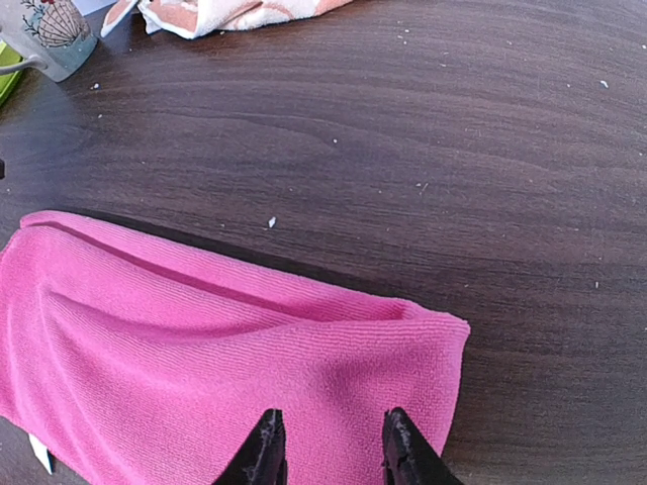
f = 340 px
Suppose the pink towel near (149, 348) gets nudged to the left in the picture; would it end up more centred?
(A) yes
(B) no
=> (B)
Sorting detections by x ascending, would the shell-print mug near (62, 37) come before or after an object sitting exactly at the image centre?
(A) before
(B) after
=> (A)
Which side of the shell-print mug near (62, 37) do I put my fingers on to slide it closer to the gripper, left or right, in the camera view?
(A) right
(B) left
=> (B)
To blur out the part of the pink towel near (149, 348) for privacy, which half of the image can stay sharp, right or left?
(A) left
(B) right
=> (B)
